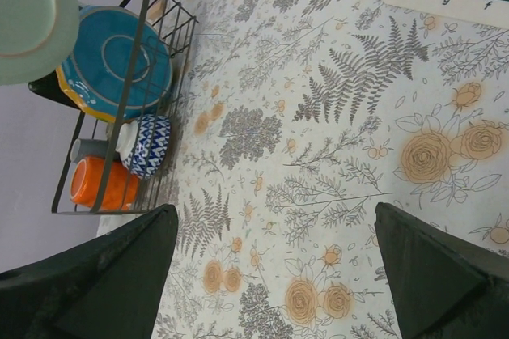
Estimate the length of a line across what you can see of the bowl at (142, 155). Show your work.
Actual size ≈ 10.2 cm
Opposite edges: (134, 175), (150, 114)
Apparent size = √((150 - 134)² + (175 - 114)²) = 63 px
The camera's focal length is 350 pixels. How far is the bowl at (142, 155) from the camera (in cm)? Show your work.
Distance from the camera = focal length × actual size / apparent size = 350 × 10.2 / 63 = 56.7 cm
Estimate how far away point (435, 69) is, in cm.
28.8
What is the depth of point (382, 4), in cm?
34.8
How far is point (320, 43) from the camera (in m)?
0.399
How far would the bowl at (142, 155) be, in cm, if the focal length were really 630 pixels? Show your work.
Distance from the camera = focal length × actual size / apparent size = 630 × 10.2 / 63 = 102.0 cm
